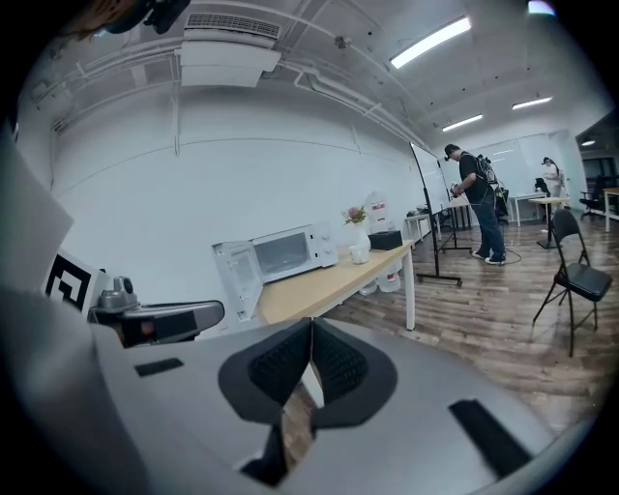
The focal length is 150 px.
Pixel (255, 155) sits 138 cm from the camera.
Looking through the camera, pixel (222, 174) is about 121 cm away.
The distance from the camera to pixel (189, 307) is 12 cm.
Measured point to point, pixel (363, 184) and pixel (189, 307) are 263 cm apart.
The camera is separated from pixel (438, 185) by 169 cm.
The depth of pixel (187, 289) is 101 cm.
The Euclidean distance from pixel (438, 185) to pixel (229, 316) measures 315 cm.
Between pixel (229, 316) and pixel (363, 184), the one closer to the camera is pixel (229, 316).
